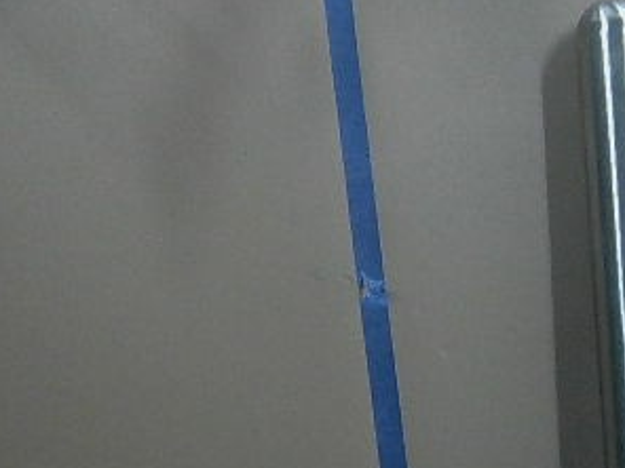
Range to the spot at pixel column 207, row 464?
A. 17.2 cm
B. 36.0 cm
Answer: B
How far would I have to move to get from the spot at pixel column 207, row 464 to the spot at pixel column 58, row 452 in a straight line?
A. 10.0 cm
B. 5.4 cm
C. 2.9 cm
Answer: B
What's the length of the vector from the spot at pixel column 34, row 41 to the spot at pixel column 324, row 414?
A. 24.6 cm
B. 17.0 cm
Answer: B
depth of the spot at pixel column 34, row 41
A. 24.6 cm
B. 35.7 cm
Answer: B
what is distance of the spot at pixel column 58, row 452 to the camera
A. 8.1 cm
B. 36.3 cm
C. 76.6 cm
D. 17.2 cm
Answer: B
